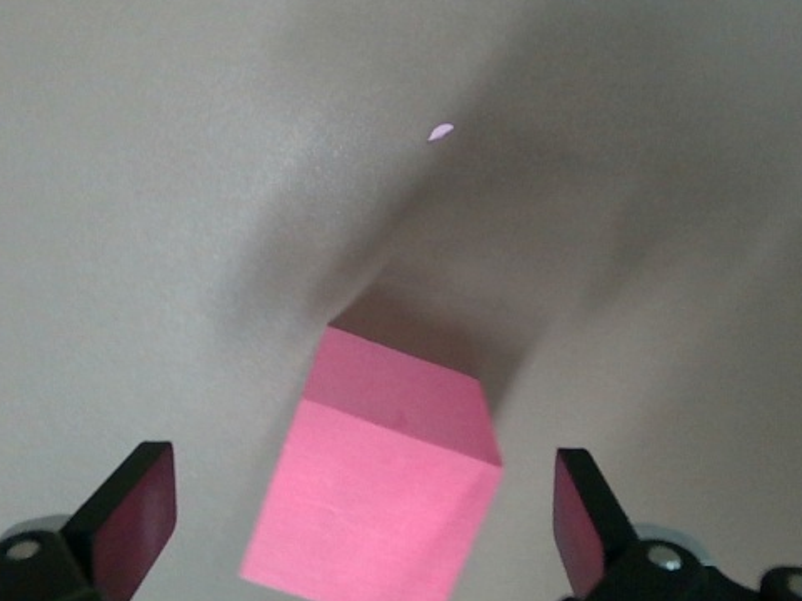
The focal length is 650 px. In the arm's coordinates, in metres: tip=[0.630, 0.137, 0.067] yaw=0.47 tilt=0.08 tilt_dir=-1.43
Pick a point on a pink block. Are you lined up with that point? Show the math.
Pink block: at (387, 474)
Where the gripper would land: (369, 455)
Error right in the image ≈ 0.005 m
Error up in the image ≈ -0.006 m
Image right, in the arm's axes = (cos(yaw), sin(yaw)) = (cos(0.47), sin(0.47)) = (0.892, 0.453)
Image up, in the arm's axes = (-sin(yaw), cos(yaw)) = (-0.453, 0.892)
Move = error right * image right + error up * image up = 0.005 * (0.892, 0.453) + (-0.006) * (-0.453, 0.892) = (0.007, -0.003) m
Goal = tip + move = (0.630, 0.137) + (0.007, -0.003) = (0.637, 0.134) m
Length of the move = sqrt(0.007^2 + (-0.003)^2) = 0.008 m
Lined up (within 0.02 m)? 0.008 < 0.02, so yes
